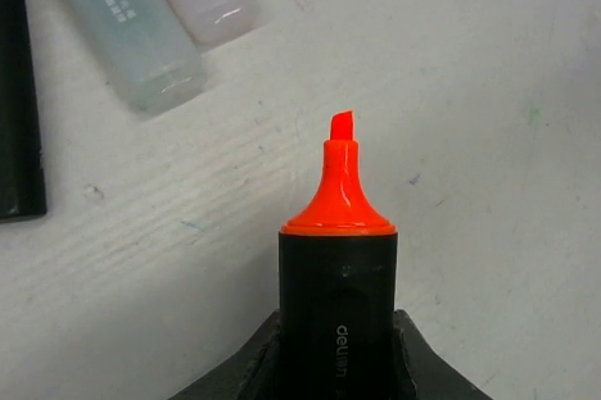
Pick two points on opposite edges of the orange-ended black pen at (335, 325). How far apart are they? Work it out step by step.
Real size ≈ 2.5 cm
Endpoints: (281, 325), (392, 325)
Size in pixels = 392 − 281 = 111 px
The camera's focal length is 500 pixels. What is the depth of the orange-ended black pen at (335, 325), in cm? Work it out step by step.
Depth = focal length × real size / size in pixels = 500 × 2.5 / 111 = 11.3 cm
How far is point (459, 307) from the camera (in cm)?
17.7
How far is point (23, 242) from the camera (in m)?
0.129
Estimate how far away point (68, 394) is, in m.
0.129
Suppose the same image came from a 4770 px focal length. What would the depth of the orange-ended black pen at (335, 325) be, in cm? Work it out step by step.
Depth = focal length × real size / size in pixels = 4770 × 2.5 / 111 = 107.4 cm
